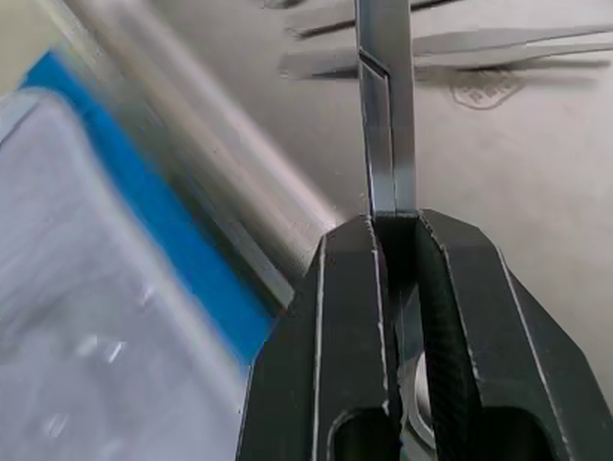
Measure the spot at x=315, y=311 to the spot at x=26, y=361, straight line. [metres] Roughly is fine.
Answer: 0.12 metres
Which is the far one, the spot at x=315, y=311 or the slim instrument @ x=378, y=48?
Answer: the slim instrument @ x=378, y=48
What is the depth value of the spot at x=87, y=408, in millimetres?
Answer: 153 millimetres
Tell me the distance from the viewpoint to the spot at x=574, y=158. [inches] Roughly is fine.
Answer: 7 inches
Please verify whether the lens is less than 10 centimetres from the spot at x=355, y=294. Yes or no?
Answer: yes
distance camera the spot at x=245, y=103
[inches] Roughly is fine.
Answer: 8 inches
